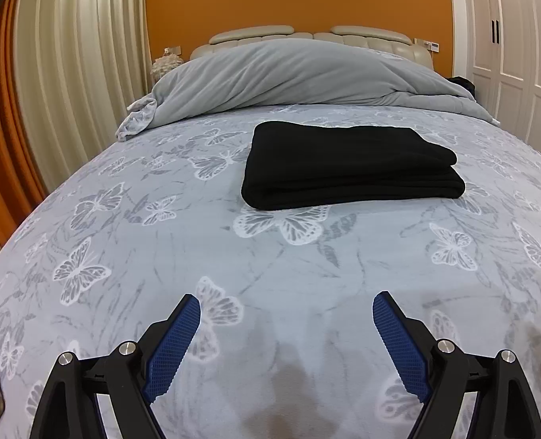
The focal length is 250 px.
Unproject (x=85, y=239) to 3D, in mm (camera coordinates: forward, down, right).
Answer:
(286, 26, -272)

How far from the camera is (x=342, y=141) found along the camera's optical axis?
34.3 centimetres

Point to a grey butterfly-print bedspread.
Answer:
(127,243)

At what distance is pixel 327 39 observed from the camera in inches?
54.14

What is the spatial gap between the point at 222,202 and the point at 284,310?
180mm

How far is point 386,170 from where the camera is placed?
0.901ft

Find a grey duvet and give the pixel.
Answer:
[306, 76]

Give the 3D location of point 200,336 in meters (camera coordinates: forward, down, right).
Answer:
(0.168, 0.088, -0.055)

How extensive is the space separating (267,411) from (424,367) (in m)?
0.112

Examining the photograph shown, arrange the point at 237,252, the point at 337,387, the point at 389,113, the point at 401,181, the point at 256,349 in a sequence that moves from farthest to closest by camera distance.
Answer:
the point at 389,113
the point at 401,181
the point at 237,252
the point at 256,349
the point at 337,387

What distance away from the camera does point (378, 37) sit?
1.310 meters

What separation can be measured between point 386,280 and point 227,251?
0.155 meters

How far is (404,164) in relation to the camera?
274 millimetres

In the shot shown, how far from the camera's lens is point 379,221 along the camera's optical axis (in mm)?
262

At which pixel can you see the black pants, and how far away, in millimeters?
[350,163], 282 millimeters

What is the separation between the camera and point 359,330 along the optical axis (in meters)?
0.164

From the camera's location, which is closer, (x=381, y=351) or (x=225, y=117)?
(x=381, y=351)

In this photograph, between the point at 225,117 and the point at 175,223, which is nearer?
the point at 175,223

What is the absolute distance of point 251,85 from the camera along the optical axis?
779mm

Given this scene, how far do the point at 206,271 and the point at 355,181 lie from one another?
0.197 m
